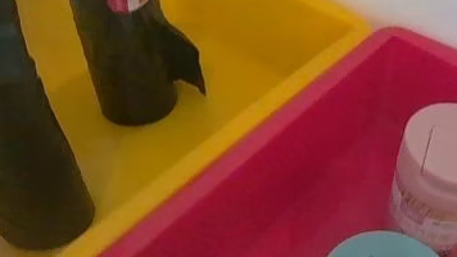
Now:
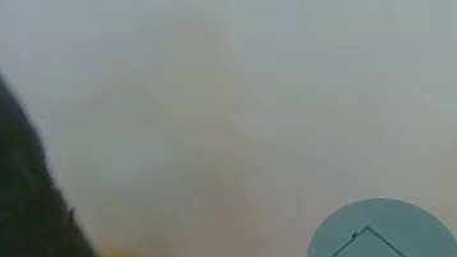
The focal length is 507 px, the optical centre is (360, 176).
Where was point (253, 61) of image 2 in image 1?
out of view
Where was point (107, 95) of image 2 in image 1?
out of view
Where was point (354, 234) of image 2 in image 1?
moved
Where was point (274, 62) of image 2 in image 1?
out of view
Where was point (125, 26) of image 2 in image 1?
out of view
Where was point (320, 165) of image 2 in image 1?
out of view
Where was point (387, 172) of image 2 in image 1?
out of view
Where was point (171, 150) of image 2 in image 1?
out of view
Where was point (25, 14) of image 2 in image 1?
out of view
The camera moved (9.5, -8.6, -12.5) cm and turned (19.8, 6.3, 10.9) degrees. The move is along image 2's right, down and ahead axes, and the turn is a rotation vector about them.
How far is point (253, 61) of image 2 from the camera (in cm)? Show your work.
Match in image 1: out of view, so can't triangulate
Estimated depth ≈ 34.0 cm
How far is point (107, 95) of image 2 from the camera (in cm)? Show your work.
Match in image 1: out of view, so can't triangulate
Estimated depth ≈ 41.2 cm
